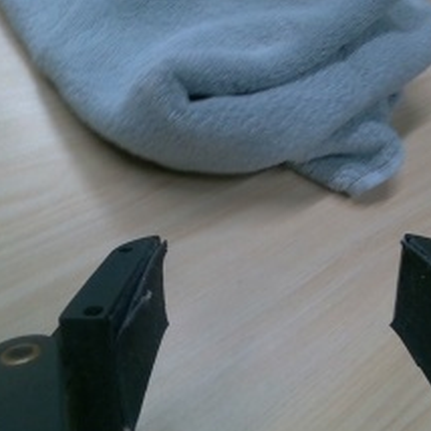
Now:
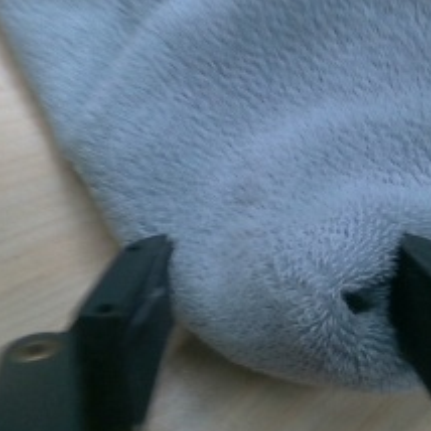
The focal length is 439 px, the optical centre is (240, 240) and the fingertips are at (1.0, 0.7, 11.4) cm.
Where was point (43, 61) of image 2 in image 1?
[25, 14]
